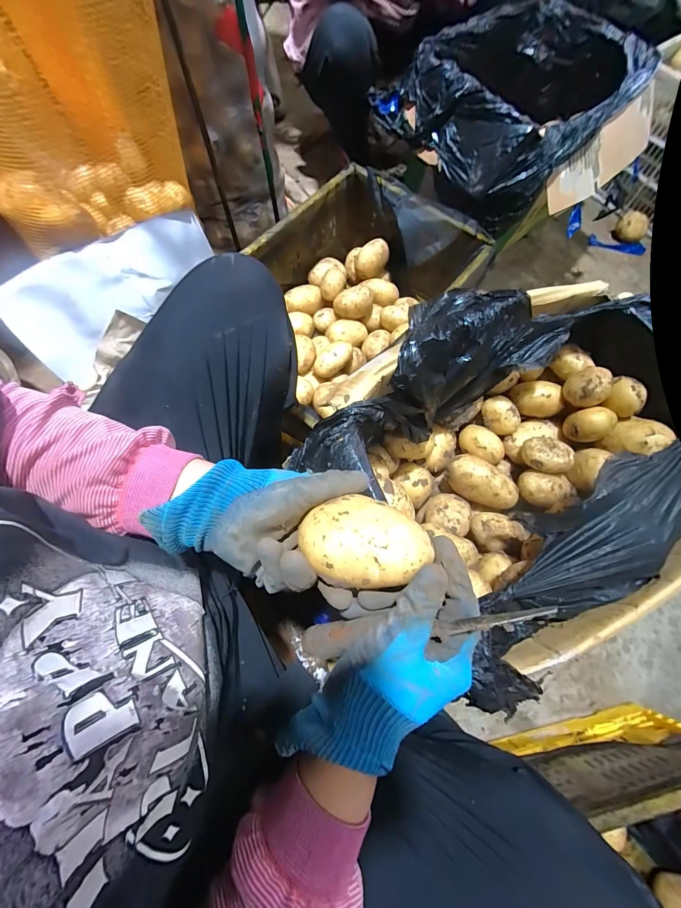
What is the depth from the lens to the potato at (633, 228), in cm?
102.8
